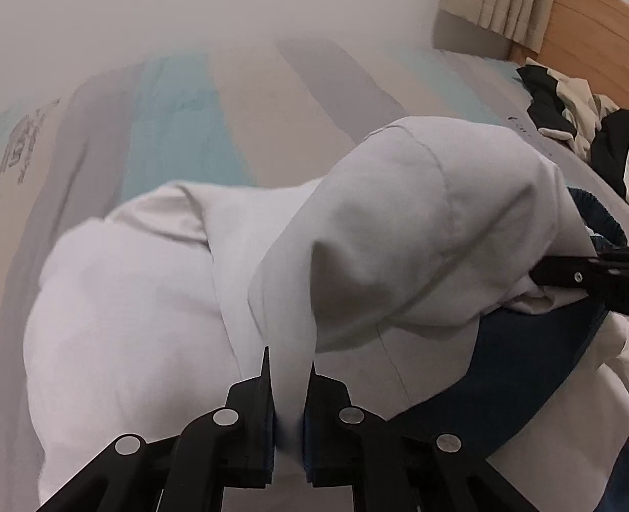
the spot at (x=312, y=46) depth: 59.4 cm
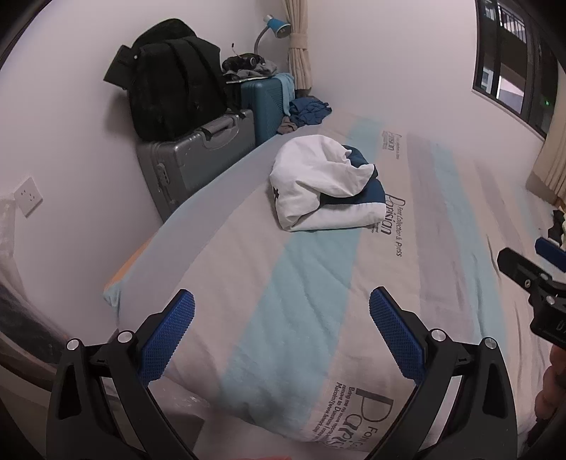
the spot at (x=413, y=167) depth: 72.1 cm
